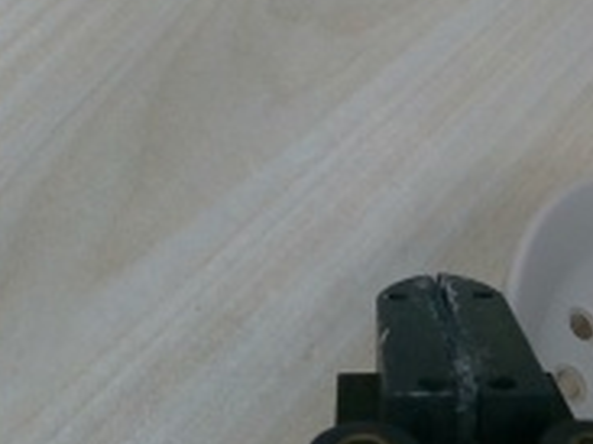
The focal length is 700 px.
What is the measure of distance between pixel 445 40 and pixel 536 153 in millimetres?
37

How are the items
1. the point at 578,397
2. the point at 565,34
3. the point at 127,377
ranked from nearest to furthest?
the point at 578,397
the point at 127,377
the point at 565,34

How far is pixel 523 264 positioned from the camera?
12.6cm

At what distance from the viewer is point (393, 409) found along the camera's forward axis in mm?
78

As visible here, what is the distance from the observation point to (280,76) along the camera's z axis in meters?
0.174

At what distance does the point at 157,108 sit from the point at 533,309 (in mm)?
99

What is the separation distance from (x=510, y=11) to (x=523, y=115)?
29 millimetres

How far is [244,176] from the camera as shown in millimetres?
165

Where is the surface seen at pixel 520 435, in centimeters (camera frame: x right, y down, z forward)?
(2.5, 2.4, 7.6)

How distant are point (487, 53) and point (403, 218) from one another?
0.048m

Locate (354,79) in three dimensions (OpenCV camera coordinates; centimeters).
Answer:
(1.5, -3.4, 17.2)

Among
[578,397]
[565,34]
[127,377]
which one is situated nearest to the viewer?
[578,397]

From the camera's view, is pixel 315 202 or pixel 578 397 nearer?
pixel 578 397

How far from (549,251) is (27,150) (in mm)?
120

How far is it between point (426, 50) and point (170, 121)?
0.064m

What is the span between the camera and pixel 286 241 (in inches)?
6.27

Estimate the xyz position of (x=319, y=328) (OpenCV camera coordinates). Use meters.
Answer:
(0.005, 0.023, 0.151)

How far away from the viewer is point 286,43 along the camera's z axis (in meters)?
0.177

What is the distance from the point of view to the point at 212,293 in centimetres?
15.6

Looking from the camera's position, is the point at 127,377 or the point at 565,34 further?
the point at 565,34

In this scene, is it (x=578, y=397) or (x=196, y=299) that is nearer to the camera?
(x=578, y=397)

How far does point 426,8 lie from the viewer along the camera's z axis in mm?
177

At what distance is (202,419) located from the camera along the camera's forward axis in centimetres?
14.7
